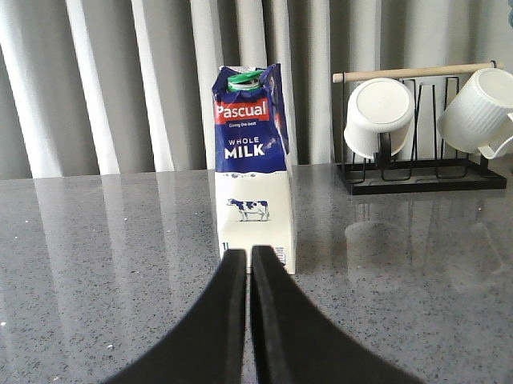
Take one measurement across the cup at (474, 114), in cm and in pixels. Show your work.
Actual size: about 11.6 cm
Endpoints: (474, 72), (474, 153)
Size in the image = 153 - 72 = 81 px
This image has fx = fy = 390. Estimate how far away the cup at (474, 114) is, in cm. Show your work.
Depth = focal length * actual size / size in the image = 390 * 11.6 / 81 = 55.9 cm
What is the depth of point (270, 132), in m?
0.35
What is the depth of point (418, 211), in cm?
51.9
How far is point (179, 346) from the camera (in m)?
0.07
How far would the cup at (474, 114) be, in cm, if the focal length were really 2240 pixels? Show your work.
Depth = focal length * actual size / size in the image = 2240 * 11.6 / 81 = 320.8 cm
